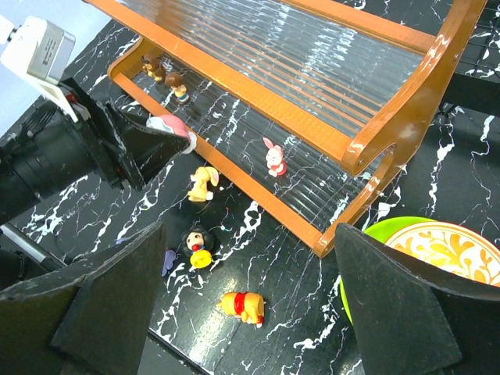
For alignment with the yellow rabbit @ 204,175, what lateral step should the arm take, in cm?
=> Something like 6.4 cm to the left.
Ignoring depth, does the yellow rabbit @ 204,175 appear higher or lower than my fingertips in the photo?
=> The yellow rabbit @ 204,175 is higher in the photo.
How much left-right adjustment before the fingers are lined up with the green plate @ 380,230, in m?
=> Roughly 0.143 m to the right for the green plate @ 380,230.
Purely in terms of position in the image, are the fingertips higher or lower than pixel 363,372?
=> The fingertips are higher in the image.
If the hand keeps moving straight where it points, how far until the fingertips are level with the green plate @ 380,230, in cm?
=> 10.1 cm.
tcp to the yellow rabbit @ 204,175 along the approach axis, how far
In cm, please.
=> It's 20.3 cm.
